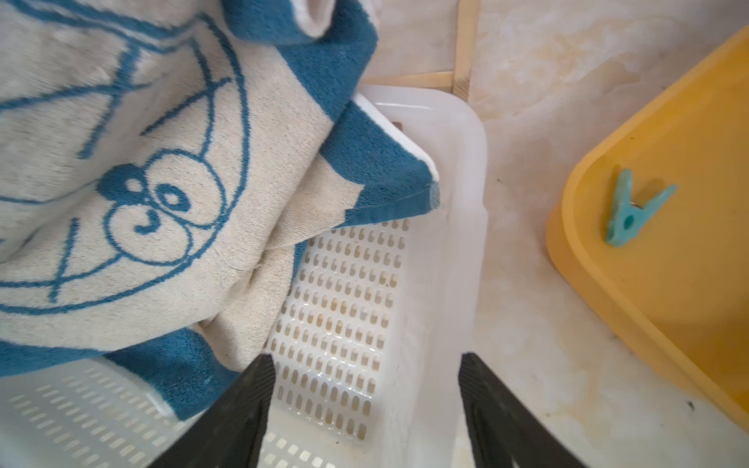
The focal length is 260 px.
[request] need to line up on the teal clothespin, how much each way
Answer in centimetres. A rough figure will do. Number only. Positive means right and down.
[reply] +19, -1
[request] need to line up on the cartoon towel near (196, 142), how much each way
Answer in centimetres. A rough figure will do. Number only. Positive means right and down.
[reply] -9, -6
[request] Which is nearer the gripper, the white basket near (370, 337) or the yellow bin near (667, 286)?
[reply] white basket
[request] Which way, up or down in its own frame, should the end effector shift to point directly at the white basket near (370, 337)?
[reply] down
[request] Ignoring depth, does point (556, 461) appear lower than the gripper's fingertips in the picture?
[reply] yes
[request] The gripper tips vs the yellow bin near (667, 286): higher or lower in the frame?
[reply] lower
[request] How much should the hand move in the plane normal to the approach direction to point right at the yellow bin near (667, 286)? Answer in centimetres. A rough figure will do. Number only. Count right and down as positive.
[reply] +21, +3
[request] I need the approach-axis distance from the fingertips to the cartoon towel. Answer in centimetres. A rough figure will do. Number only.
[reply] 7
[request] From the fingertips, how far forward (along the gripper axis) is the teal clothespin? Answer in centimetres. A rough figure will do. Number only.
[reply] 11
